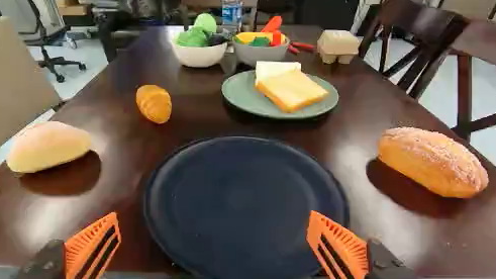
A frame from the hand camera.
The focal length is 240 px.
[INFO] the browned loaf depth estimate: 312 mm
[INFO] the croissant or the dark plate located at column 244, row 207 nearer camera: the dark plate
[INFO] true width of the croissant: 68 mm
[INFO] the browned loaf_width: 73 mm
[INFO] farther from camera (the green plate located at column 320, row 107 vs the pale bun): the green plate
